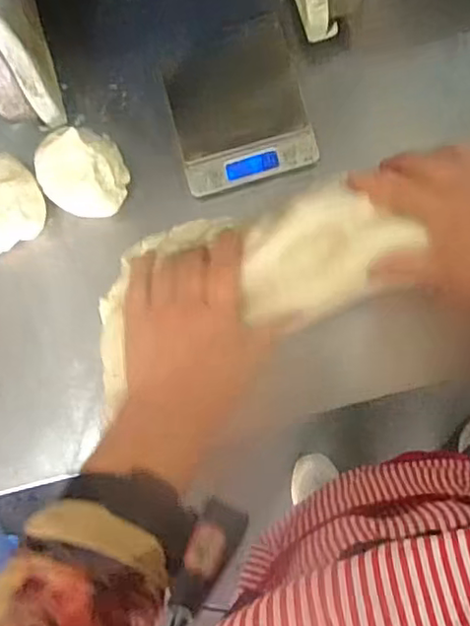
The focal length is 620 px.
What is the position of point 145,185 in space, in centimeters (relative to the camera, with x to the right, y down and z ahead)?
(-7.5, -10.5, 52.0)

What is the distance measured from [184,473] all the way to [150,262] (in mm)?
149

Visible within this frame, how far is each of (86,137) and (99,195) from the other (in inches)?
1.72

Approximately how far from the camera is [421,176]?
42.6 centimetres

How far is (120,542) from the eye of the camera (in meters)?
0.343

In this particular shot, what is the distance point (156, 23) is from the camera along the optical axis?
0.524m

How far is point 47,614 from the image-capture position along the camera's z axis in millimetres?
308

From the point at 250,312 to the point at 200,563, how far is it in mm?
163

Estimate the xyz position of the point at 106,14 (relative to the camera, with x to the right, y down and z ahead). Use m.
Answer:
(-0.110, -0.253, 0.538)

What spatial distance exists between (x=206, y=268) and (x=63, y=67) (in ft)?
0.832

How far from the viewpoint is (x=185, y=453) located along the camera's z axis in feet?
1.265

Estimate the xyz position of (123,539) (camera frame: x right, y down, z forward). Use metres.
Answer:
(-0.064, 0.129, 0.344)

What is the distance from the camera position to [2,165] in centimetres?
49.6

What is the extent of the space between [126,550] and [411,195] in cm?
28.7

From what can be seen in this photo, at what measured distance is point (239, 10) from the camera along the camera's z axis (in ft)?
1.701

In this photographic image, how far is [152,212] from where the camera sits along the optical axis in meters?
0.523

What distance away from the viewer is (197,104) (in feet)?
1.633

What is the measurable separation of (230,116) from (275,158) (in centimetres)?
4.9
